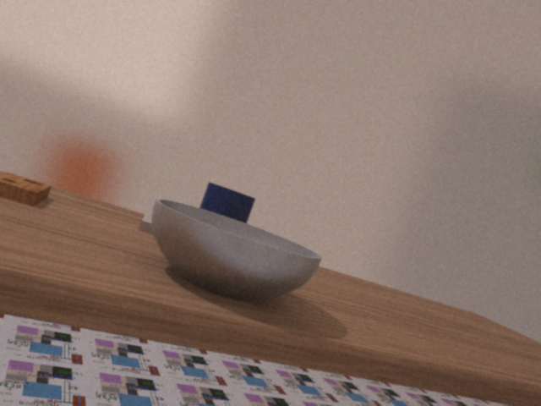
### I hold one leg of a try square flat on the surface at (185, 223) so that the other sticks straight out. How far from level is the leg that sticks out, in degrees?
3

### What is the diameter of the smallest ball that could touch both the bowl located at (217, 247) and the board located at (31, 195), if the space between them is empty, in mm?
168

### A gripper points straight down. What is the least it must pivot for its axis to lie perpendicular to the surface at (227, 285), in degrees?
39

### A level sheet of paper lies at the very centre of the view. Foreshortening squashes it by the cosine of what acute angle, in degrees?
90

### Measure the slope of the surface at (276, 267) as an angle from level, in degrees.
77

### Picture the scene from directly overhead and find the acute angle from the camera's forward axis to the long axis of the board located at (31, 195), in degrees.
18

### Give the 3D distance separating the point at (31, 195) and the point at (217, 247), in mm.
290

